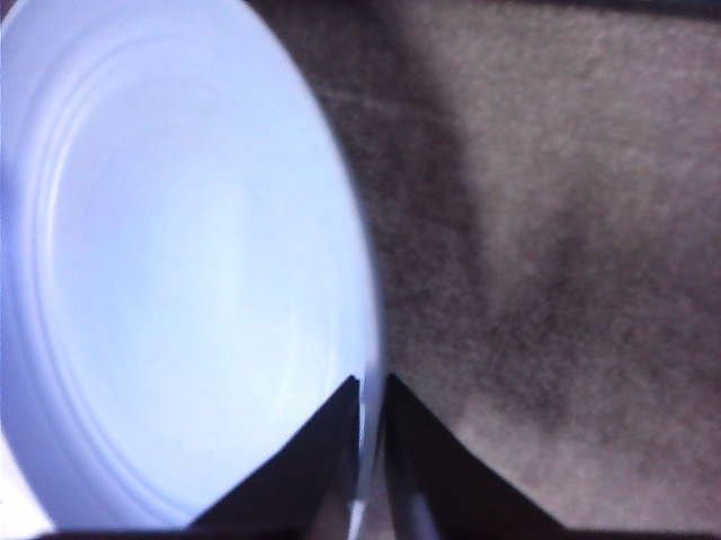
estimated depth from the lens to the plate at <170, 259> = 15.9 cm
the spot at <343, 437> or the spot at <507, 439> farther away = The spot at <507, 439>
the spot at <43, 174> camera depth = 18.1 cm
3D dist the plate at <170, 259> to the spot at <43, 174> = 6.6 cm
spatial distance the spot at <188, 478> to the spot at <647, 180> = 15.2 cm
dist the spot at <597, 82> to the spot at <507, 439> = 8.1 cm
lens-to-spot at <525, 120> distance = 10.9 cm
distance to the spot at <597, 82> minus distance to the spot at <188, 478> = -6.0 cm
